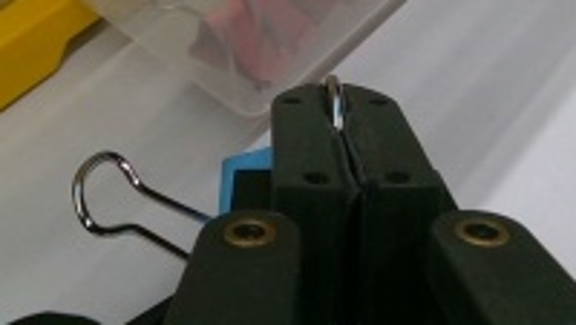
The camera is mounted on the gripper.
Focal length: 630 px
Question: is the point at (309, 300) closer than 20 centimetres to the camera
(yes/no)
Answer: yes

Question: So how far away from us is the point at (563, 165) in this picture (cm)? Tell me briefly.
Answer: 18.7 centimetres from the camera.

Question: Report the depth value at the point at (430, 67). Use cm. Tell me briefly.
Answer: Roughly 21.1 centimetres.

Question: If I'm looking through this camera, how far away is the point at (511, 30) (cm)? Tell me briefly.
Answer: Close to 21.9 centimetres.

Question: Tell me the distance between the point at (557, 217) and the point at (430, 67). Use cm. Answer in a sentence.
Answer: I get 6.5 centimetres.

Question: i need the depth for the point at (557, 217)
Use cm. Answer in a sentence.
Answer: It's 17.7 centimetres away.

